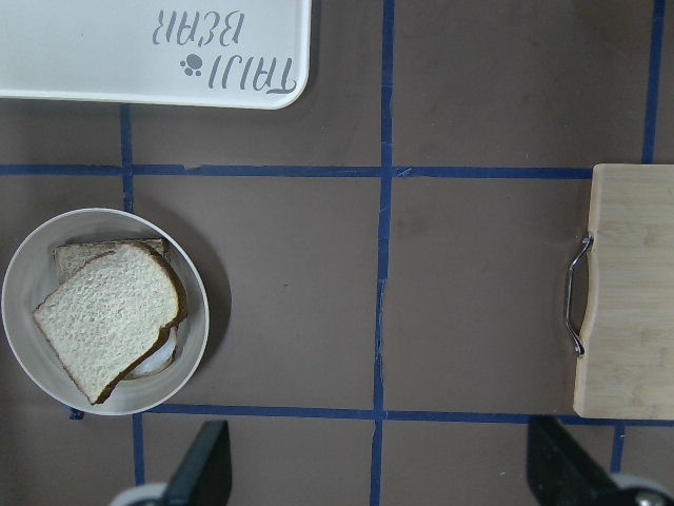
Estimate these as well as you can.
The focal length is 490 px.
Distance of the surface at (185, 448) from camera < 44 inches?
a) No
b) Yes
b
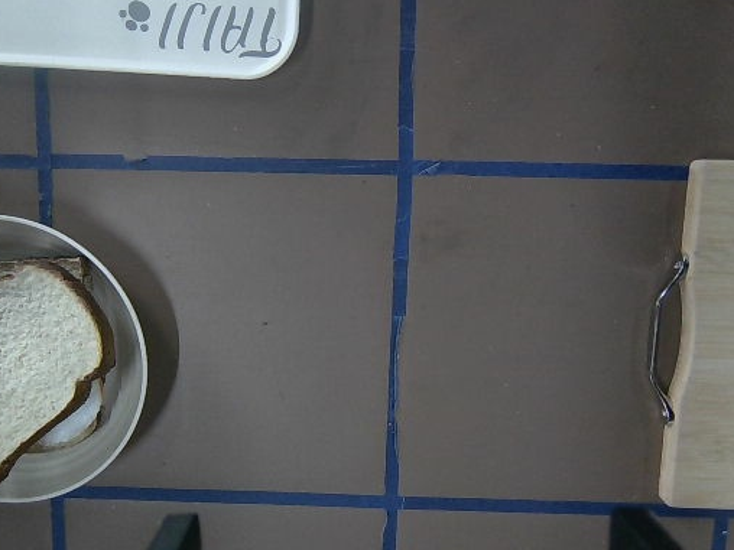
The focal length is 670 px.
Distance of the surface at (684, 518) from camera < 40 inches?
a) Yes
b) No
a
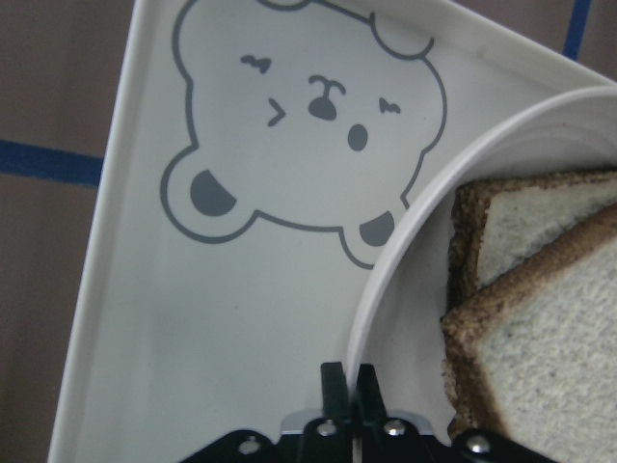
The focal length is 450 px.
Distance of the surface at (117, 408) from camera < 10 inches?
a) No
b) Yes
b
